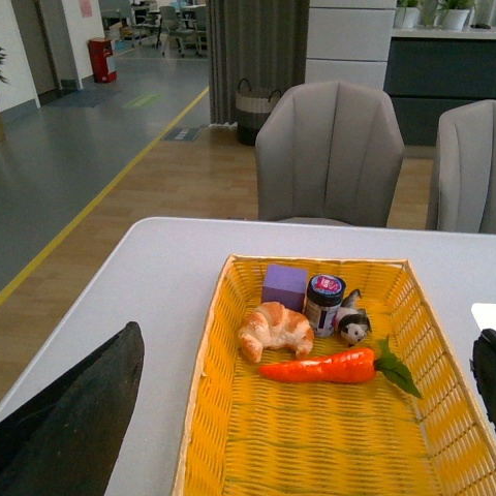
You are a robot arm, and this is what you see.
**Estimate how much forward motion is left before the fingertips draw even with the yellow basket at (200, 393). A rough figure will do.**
20 cm

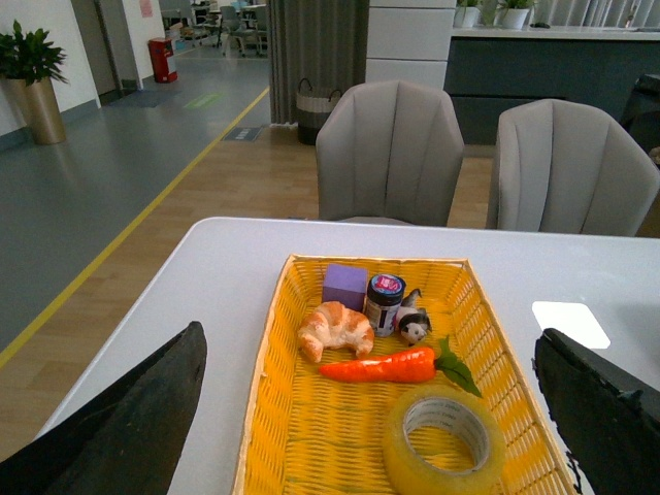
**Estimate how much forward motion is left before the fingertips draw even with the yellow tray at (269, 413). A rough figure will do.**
20 cm

